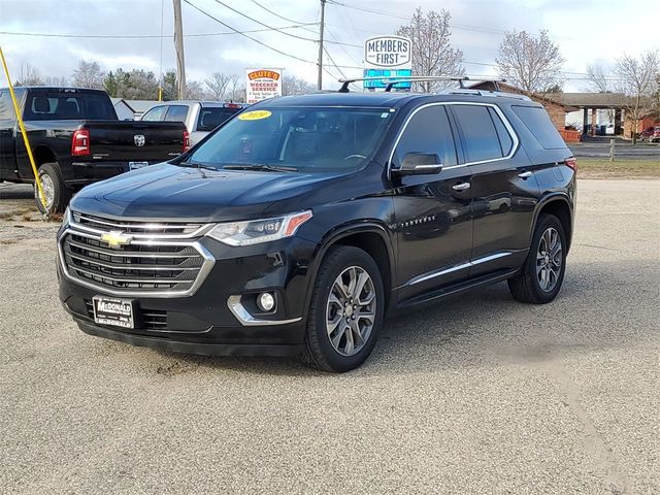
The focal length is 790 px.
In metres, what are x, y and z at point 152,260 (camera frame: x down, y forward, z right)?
(0.08, 4.71, -1.06)

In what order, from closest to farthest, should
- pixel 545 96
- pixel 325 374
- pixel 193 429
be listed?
pixel 193 429, pixel 325 374, pixel 545 96

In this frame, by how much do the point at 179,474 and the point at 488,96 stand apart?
15.1 feet

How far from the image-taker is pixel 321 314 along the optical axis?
4.90m

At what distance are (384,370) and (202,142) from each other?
261cm

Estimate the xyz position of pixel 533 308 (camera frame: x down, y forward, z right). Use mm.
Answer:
(557, 7211, 1848)

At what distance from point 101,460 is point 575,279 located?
600 centimetres

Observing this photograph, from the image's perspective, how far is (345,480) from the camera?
3691 mm

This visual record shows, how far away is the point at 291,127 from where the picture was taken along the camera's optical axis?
240 inches

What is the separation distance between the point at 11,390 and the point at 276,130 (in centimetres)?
269

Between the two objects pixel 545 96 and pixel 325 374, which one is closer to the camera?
pixel 325 374

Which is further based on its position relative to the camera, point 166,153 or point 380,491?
point 166,153

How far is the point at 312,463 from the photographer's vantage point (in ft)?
12.7

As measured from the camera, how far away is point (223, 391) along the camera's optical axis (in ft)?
15.7

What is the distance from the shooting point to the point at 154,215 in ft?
15.5

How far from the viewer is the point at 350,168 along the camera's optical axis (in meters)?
5.45

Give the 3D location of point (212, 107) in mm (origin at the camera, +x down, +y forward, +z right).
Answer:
(-2629, 14953, -2202)

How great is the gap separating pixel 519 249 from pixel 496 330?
35.8 inches

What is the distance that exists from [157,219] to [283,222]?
2.44 ft

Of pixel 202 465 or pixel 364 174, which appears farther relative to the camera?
pixel 364 174

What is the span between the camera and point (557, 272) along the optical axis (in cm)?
754

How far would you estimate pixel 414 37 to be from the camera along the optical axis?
165ft

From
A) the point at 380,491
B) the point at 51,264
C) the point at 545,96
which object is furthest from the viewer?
the point at 545,96
